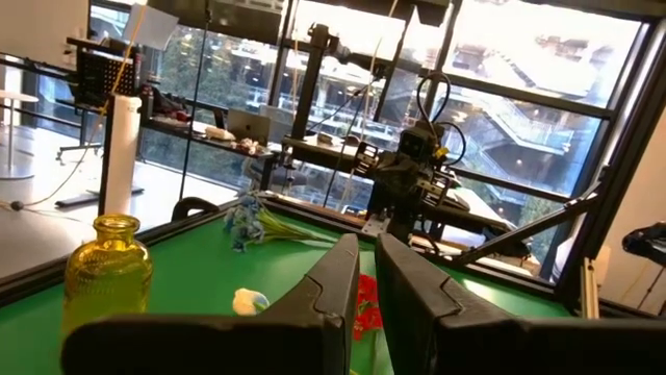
[request] How far back from the lens is point [328, 32], in metres? A rough figure will do. Digits only.
[reply] 1.1
[request] what depth is point [32, 197] at
Report lengths in metres. A rough figure will do. Digits only.
[reply] 2.4
[request] Is point [84, 310] more than 0.1 metres from where the picture was taken? Reply YES or NO.
[reply] YES.
[request] How far back from the lens is point [475, 130], in metres? A rough figure will do. Digits only.
[reply] 3.3
[request] does point [110, 41] exceed 3 metres in distance from the camera
Reply YES or NO.
[reply] NO.
[request] Camera-to-point [143, 123] range, in metres? A rough figure will do. Digits only.
[reply] 2.1
